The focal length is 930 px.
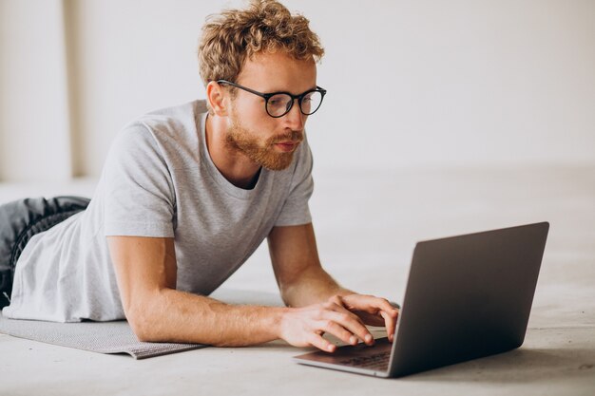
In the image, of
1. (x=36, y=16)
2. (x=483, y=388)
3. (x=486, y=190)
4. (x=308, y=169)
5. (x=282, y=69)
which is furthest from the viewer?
(x=36, y=16)

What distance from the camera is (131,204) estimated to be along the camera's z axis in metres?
2.38

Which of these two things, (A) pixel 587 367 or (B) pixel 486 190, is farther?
(B) pixel 486 190

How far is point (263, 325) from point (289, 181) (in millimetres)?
662

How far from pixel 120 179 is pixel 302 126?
1.64 ft

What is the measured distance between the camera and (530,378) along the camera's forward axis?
2.04 m

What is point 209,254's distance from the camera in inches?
106

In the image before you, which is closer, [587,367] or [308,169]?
[587,367]

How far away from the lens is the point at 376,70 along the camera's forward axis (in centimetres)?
918

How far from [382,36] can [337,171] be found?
1.40m

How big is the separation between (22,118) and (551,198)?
500 cm

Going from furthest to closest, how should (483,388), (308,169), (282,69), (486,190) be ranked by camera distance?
(486,190) > (308,169) > (282,69) > (483,388)

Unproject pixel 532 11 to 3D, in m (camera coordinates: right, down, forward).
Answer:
(2.27, -1.80, 8.91)

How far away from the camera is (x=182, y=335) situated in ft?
7.71

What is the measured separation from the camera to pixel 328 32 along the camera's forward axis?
9.17 meters

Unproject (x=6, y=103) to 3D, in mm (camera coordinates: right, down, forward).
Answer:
(-2733, -883, 8680)

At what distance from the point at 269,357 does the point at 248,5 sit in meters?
0.98

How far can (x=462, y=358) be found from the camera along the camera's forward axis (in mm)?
2156

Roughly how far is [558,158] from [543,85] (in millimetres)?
723

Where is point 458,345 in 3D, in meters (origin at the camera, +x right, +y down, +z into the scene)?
(0.37, 0.34, 2.11)

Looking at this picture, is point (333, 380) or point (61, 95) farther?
point (61, 95)

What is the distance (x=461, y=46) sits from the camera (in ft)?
29.7

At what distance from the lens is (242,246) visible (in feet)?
9.07
